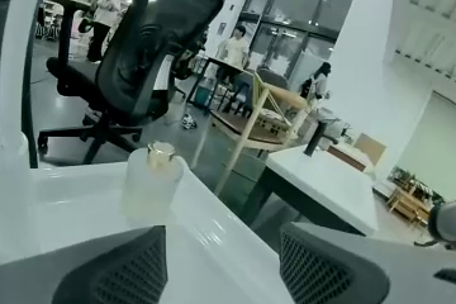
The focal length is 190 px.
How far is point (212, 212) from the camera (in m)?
0.272
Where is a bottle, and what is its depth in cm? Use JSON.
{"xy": [153, 175], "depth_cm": 20.8}
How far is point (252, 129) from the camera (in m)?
1.111
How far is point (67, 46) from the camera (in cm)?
57.0
